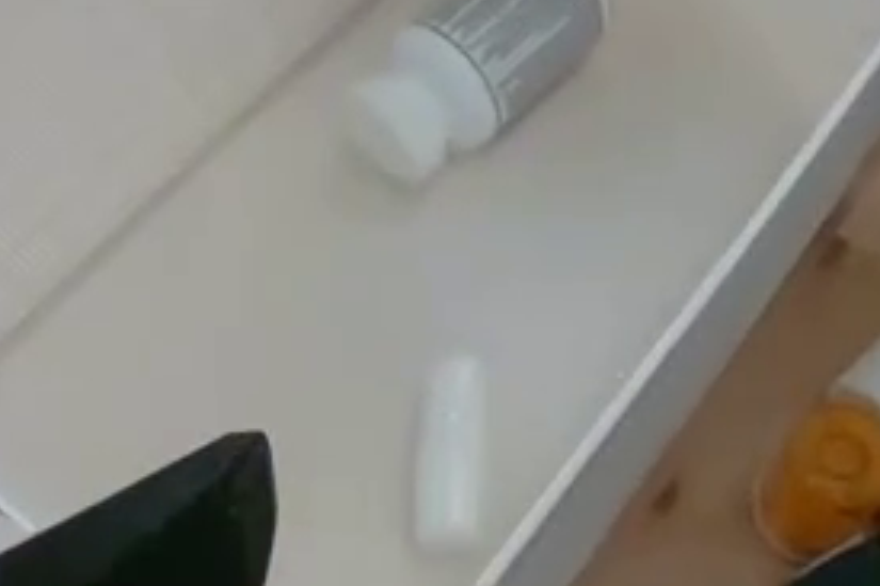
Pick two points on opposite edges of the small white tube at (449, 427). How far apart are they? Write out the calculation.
Physical size ≈ 8.0 cm
Edges: (449, 360), (449, 552)
Size in pixels = 552 − 360 = 192 px
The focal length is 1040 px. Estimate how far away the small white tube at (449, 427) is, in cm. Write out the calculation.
Distance = focal length × physical size ÷ size in pixels = 1040 × 8.0 ÷ 192 = 43.3 cm
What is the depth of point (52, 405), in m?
0.451
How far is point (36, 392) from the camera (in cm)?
45.3
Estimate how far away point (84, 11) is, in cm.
41.1
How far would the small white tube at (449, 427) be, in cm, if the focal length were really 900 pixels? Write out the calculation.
Distance = focal length × physical size ÷ size in pixels = 900 × 8.0 ÷ 192 = 37.5 cm
